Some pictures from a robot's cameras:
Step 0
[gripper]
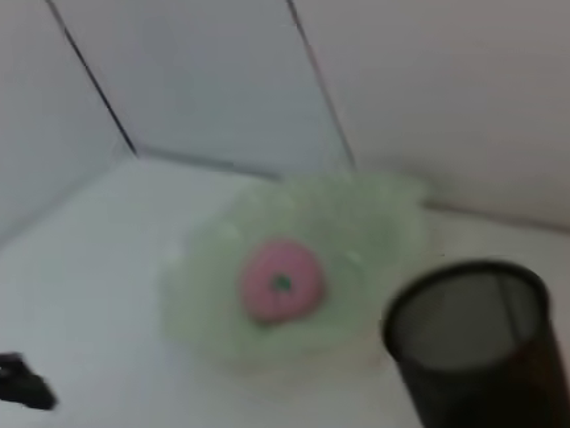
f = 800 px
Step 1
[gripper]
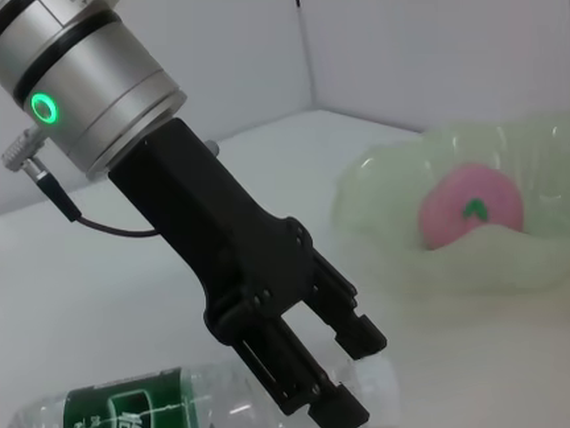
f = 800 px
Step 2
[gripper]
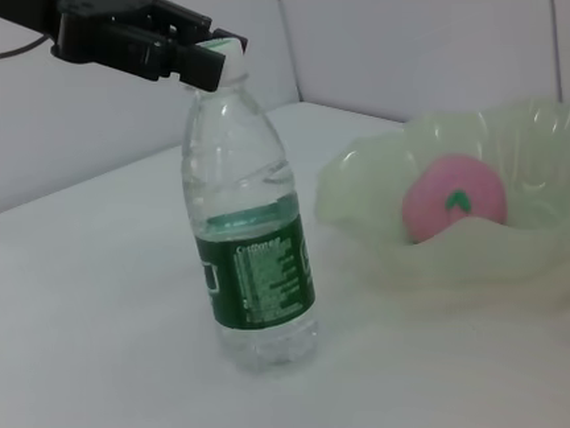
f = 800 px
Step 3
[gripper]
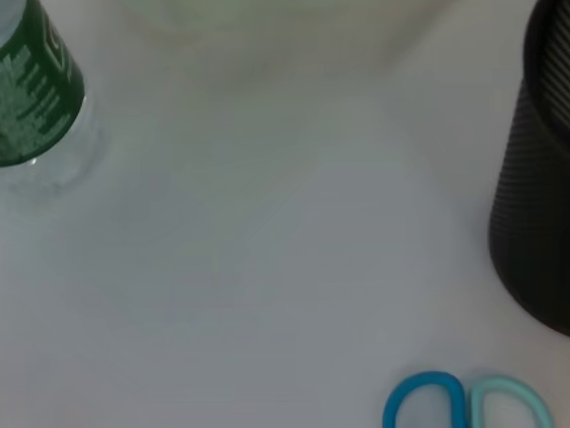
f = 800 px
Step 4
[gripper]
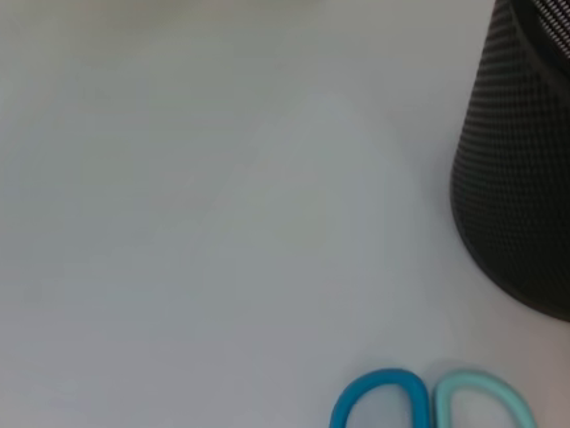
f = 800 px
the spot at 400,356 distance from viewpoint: 0.225m.
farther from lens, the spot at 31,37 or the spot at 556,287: The spot at 31,37.
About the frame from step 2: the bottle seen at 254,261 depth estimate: 0.430m.
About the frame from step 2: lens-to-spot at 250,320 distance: 0.445m.
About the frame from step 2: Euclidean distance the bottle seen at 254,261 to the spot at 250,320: 0.037m.
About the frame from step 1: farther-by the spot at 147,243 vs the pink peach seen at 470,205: 0.159m.
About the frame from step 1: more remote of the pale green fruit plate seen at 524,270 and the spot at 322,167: The spot at 322,167.
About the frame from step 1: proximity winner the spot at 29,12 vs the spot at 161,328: The spot at 29,12.
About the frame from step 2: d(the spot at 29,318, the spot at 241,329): 0.208m.
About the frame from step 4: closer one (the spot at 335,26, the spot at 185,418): The spot at 185,418.
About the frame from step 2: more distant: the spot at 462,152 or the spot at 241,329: The spot at 462,152.
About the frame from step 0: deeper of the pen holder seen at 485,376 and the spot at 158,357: The spot at 158,357.
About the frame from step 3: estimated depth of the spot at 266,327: 0.291m.
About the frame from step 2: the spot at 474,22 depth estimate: 0.661m.
